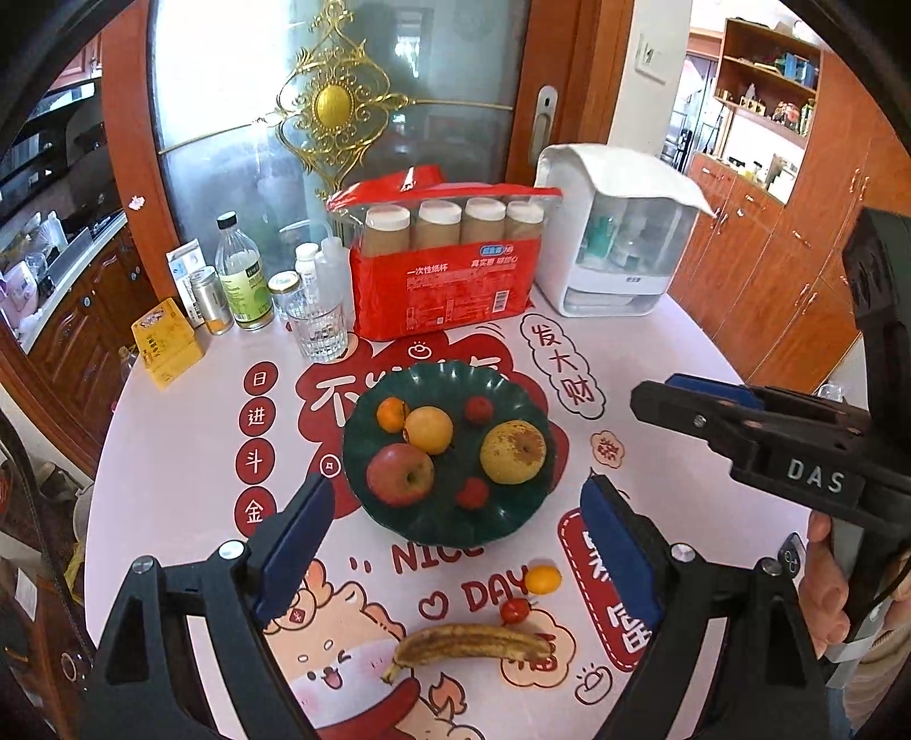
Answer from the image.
1. I'm wondering whether the green plate is less wide than 42cm. Return a boolean.
True
2. Which is more close to camera, the round table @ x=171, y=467 or the banana?
The banana.
